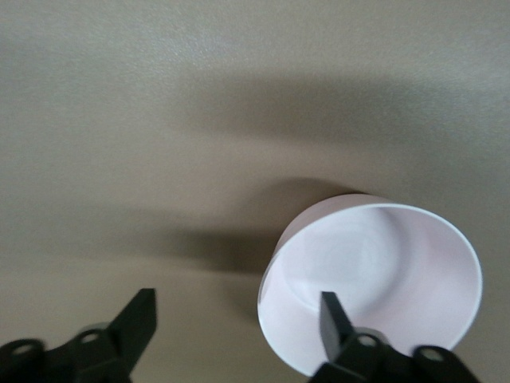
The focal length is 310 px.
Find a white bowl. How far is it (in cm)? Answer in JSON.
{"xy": [402, 271], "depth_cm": 20.3}
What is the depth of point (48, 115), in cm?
17.7
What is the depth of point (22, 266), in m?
0.209
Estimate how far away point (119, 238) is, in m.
0.202
